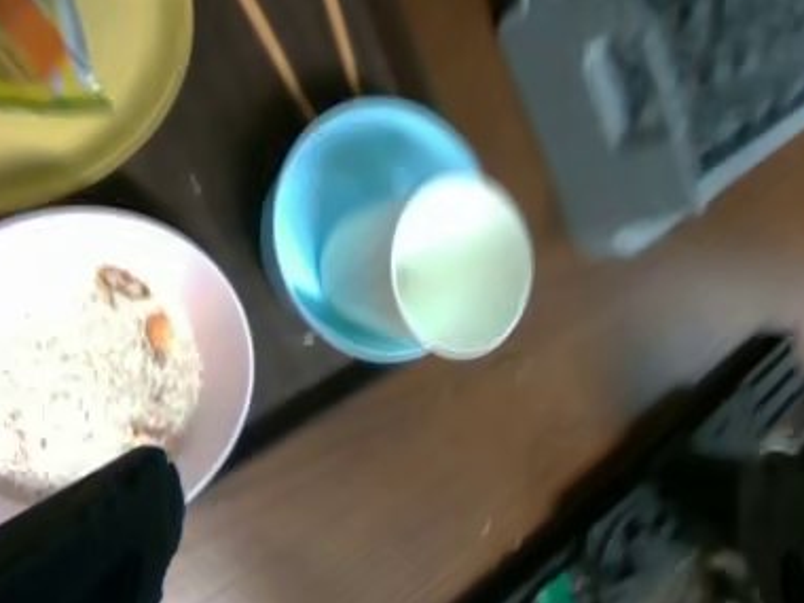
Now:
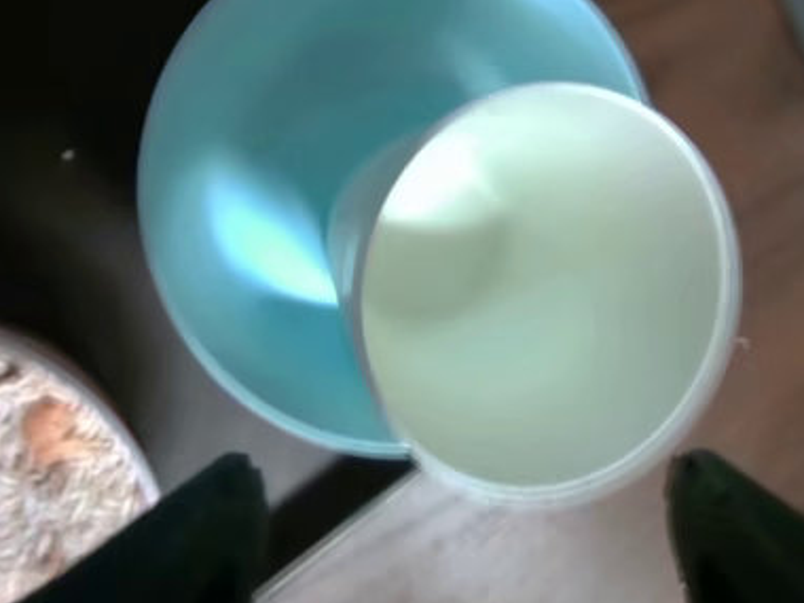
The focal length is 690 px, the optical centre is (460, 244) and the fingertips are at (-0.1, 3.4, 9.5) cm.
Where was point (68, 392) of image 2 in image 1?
[173, 313]
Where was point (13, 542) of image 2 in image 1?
[140, 385]
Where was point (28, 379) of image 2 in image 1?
[152, 300]
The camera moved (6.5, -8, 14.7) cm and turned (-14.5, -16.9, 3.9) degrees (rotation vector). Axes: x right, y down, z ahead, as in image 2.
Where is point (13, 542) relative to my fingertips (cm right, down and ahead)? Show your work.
In image 1: (140, 385)
Lens distortion: small
Corrected for the turn = (140, 385) rotated by (14.5, 16.9, -3.9) degrees = (371, 216)
Shift in x = 371 - 13 = 358 px
Pixels from centre = 371 - 460 = -89 px
Depth = (focal length * move right - pixels from centre * move ahead) / shift = (690 * 6.5 - (-89) * 14.7) / 358 = (4485 - (-1308.3)) / 358 = 5793.3 / 358 = 16.2 cm
Right of the camera = (x - centre x) * depth / focal length = (13 - 460) * 16.2 / 690 = -10.5 cm
Down from the camera = (y - centre y) * depth / focal length = (542 - 244) * 16.2 / 690 = 7.0 cm
Offset = (right, down, depth) - fingertips = (-10.5, 7.0, 16.2) - (-0.1, 3.4, 9.5) = (-10.4, 3.6, 6.7) cm
Between the fingers? no
